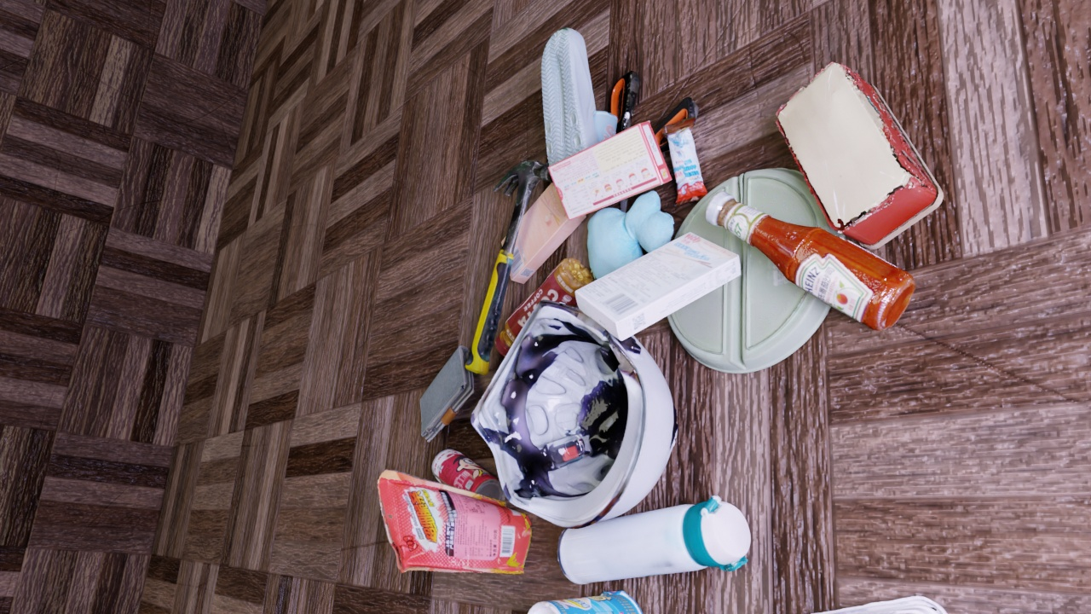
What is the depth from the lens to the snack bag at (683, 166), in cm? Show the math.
Opposite edges: (678, 122), (693, 201)
Actual span parallel to the image plane ≈ 9.7 cm
Span in pixels = √((693 - 678)² + (201 - 122)²) = 80 px
Focal length ≈ 780 px
Distance from the camera = focal length · actual span / span in pixels = 780 · 9.7 / 80 = 94.6 cm
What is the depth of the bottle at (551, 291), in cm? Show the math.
Opposite edges: (584, 266), (499, 355)
Actual span parallel to the image plane ≈ 17.0 cm
Span in pixels = √((584 - 499)² + (355 - 266)²) = 123 px
Distance from the camera = focal length · actual span / span in pixels = 780 · 17.0 / 123 = 107.8 cm
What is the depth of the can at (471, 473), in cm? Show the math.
Opposite edges: (431, 464), (501, 486)
Actual span parallel to the image plane ≈ 10.5 cm
Span in pixels = √((501 - 431)² + (486 - 464)²) = 73 px
Distance from the camera = focal length · actual span / span in pixels = 780 · 10.5 / 73 = 112.2 cm
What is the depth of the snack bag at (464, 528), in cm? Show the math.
Opposite edges: (382, 519), (530, 522)
Actual span parallel to the image plane ≈ 18.7 cm
Span in pixels = √((530 - 382)² + (522 - 519)²) = 148 px
Distance from the camera = focal length · actual span / span in pixels = 780 · 18.7 / 148 = 98.6 cm
